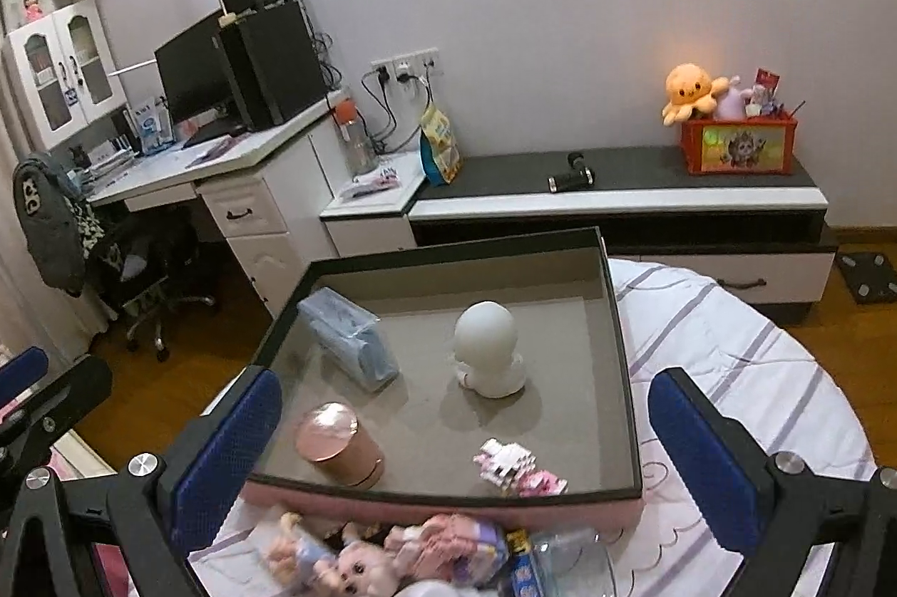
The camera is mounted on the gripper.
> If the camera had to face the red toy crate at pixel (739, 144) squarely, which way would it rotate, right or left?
right
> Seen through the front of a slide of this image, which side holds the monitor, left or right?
left
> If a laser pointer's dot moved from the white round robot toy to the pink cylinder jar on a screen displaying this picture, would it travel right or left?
left
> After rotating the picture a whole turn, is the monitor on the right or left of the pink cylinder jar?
left
